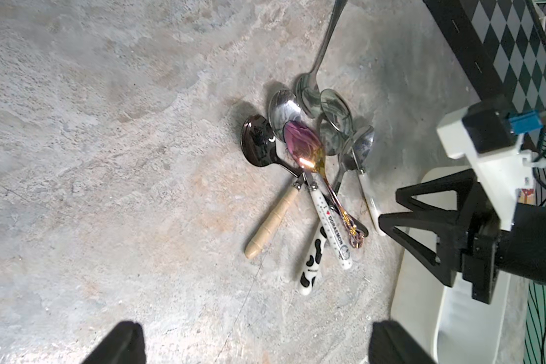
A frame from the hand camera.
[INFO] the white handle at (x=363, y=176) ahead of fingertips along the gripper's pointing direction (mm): 261
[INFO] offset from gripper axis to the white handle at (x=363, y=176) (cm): right by 12.1 / down by 10.7
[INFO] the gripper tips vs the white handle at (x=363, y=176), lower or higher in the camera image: lower
